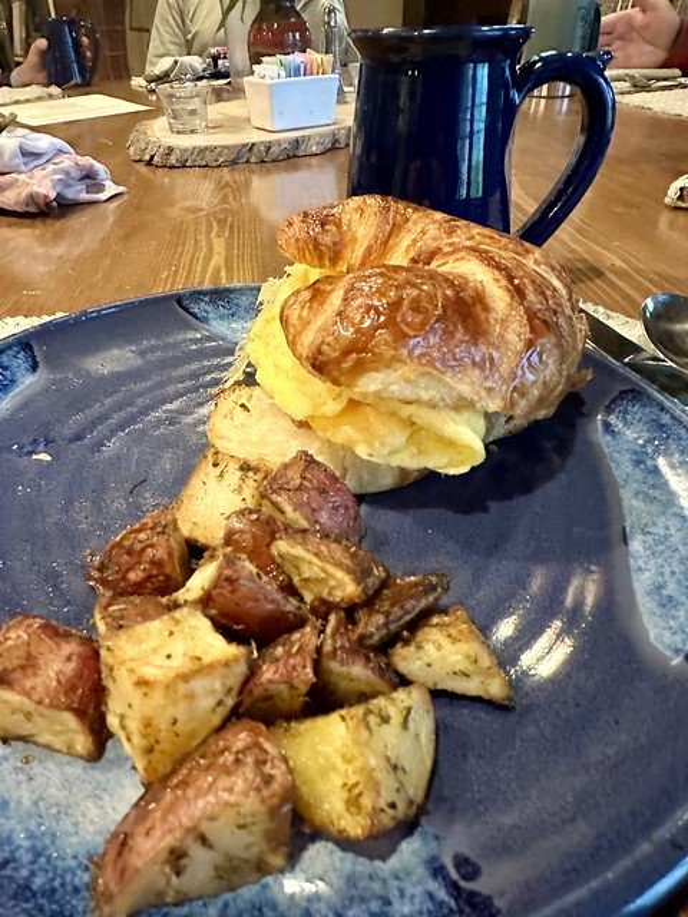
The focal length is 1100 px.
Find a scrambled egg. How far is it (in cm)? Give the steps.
Pixel: (349, 409)
Opposite edges: (251, 331), (466, 469)
Span in the image = sqrt((466 - 251)^2 + (469 - 331)^2) = 255 px
Real span ≈ 8.8 cm
Distance from the camera = focal length * real span / span in the image = 1100 * 8.8 / 255 = 38.0 cm
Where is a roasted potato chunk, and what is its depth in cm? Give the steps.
Pixel: (169, 687)
Opposite edges: (135, 767), (201, 611)
Span in the image = sqrt((201 - 135)^2 + (767 - 611)^2) = 169 px
Real span ≈ 4.3 cm
Distance from the camera = focal length * real span / span in the image = 1100 * 4.3 / 169 = 28.0 cm
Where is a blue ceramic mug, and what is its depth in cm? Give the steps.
Pixel: (466, 121)
Opposite edges: (357, 101), (607, 143)
Span in the image = sqrt((607 - 357)^2 + (143 - 101)^2) = 254 px
Real span ≈ 10.5 cm
Distance from the camera = focal length * real span / span in the image = 1100 * 10.5 / 254 = 45.5 cm
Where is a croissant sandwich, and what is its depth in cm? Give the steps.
Pixel: (399, 344)
Opposite edges: (221, 393), (574, 304)
Span in the image = sqrt((574 - 221)^2 + (393 - 304)^2) = 364 px
Real span ≈ 12.5 cm
Distance from the camera = focal length * real span / span in the image = 1100 * 12.5 / 364 = 37.8 cm
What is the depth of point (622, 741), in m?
0.286
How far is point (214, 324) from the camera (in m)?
0.462
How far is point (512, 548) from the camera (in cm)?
35.0
